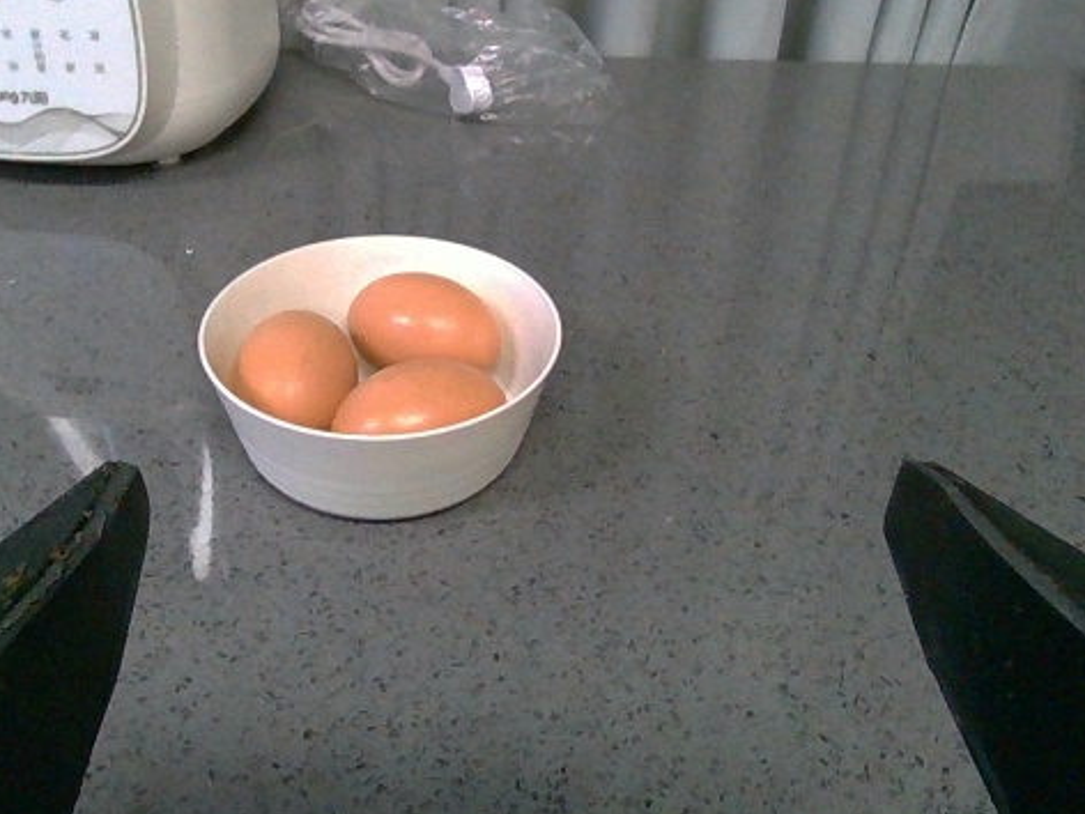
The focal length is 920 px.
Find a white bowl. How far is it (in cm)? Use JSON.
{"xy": [419, 472], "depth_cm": 26.8}
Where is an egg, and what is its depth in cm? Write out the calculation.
Position in the image: (414, 396)
Opposite edges: (340, 404), (500, 386)
Apparent size = √((500 − 340)² + (404 − 386)²) = 161 px
Actual size ≈ 5.0 cm
Distance = focal length × actual size ÷ apparent size = 920 × 5.0 ÷ 161 = 28.6 cm
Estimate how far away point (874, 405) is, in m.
0.340
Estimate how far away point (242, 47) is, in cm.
52.4
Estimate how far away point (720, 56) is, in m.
0.721
